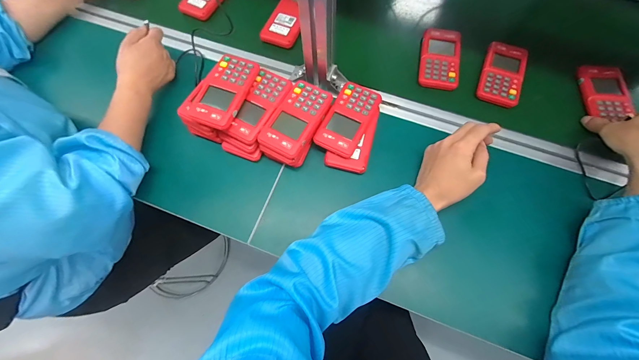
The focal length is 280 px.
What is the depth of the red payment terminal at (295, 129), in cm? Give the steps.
Endpoints: (312, 84), (275, 160)
Physical size ~ 13.7 cm
Size in pixels = sqrt((312 - 275)**2 + (160 - 84)**2) = 85 px
Depth = focal length * physical size / size in pixels = 280 * 13.7 / 85 = 45.1 cm
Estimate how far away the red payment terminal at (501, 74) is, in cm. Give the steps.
Endpoints: (511, 45), (494, 104)
Physical size ~ 11.5 cm
Size in pixels = sqrt((511 - 494)**2 + (104 - 45)**2) = 61 px
Depth = focal length * physical size / size in pixels = 280 * 11.5 / 61 = 52.8 cm
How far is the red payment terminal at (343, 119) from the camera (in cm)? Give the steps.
Endpoints: (367, 87), (330, 151)
Physical size ~ 12.4 cm
Size in pixels = sqrt((367 - 330)**2 + (151 - 87)**2) = 74 px
Depth = focal length * physical size / size in pixels = 280 * 12.4 / 74 = 46.9 cm
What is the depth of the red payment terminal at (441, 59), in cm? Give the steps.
Endpoints: (439, 28), (439, 89)
Physical size ~ 11.3 cm
Size in pixels = 89 - 28 = 61 px
Depth = focal length * physical size / size in pixels = 280 * 11.3 / 61 = 51.9 cm
